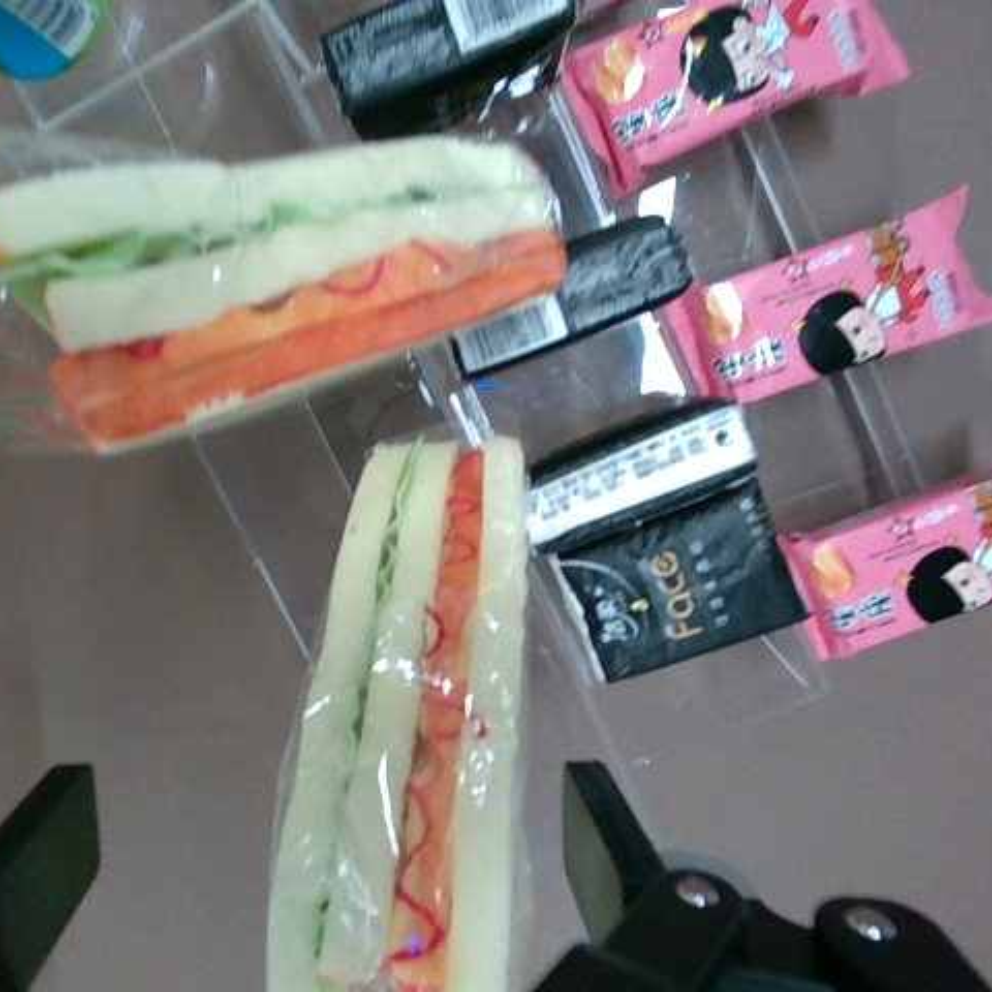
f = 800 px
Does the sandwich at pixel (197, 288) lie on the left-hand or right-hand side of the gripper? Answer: Hmm, left.
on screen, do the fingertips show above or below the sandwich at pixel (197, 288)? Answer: In the image, the fingertips are below the sandwich at pixel (197, 288).
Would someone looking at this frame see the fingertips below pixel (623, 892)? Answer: No.
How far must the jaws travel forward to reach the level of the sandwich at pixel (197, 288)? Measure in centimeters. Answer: Looks like 1.6 centimeters.
